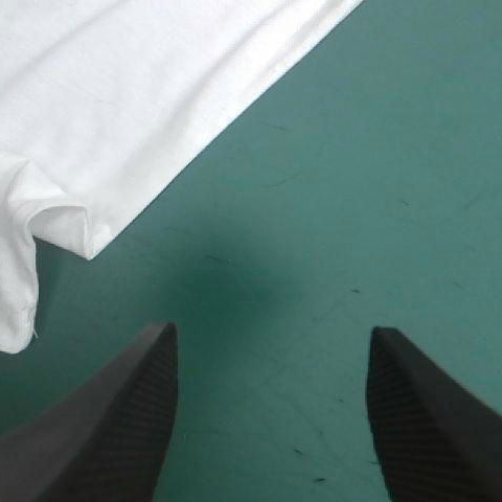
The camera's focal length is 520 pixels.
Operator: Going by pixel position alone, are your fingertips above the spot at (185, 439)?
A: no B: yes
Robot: B
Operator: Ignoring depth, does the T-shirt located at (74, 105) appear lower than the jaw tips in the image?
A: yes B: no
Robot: B
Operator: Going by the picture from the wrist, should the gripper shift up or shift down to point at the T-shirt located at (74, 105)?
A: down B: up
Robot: B
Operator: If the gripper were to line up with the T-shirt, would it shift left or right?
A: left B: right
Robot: A
